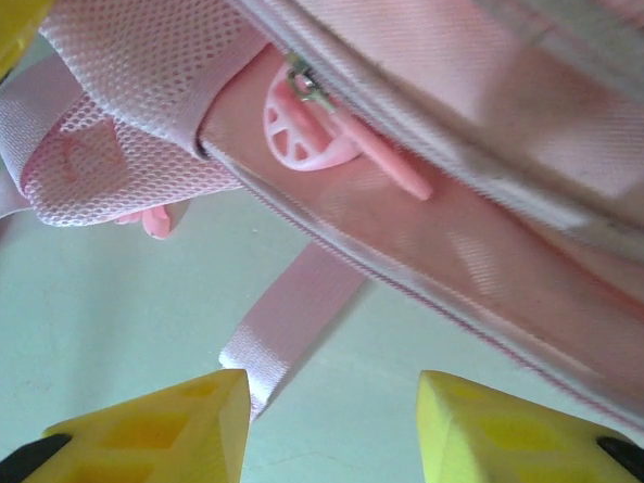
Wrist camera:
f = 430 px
Quick one: depth of point [367, 104]?
The depth is 9.5 centimeters.
how far away is point [106, 38] from the camera in this shot
I'd estimate 13.3 centimeters.
Point [238, 287] and point [141, 414]: which of them is farther from the lens?
Point [238, 287] is the farther one.
Guess how far point [276, 228] is from the lens.
Point [276, 228] sits about 17.1 centimeters away.
Let me know the depth of point [230, 310].
I'd estimate 18.5 centimeters.
What depth does the camera see point [299, 269] at?
That's 16.9 centimeters.
I'd like to know the distance between point [367, 104] and point [276, 228].
Roughly 8.5 centimeters.
